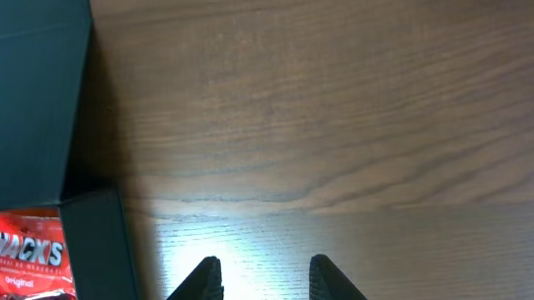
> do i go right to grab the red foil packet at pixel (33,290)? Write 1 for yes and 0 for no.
0
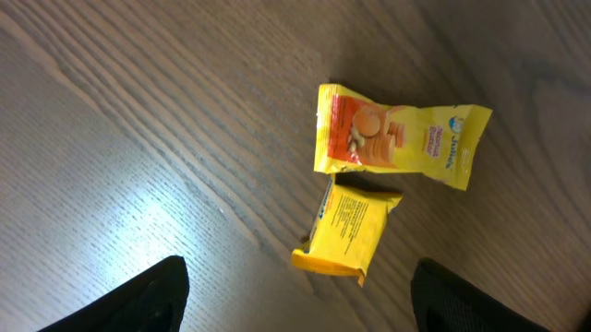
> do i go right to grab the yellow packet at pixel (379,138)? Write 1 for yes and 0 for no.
1
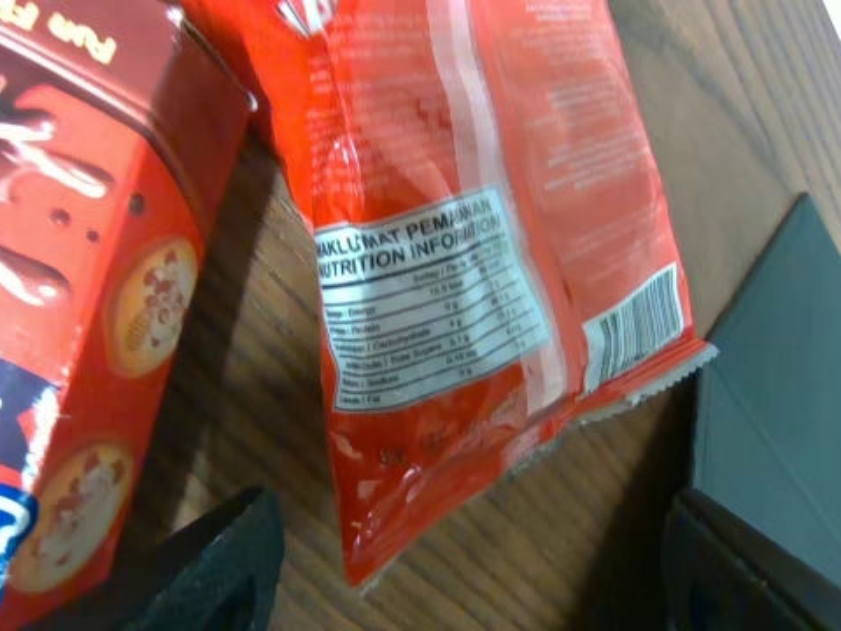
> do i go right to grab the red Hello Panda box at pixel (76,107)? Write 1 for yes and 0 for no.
0
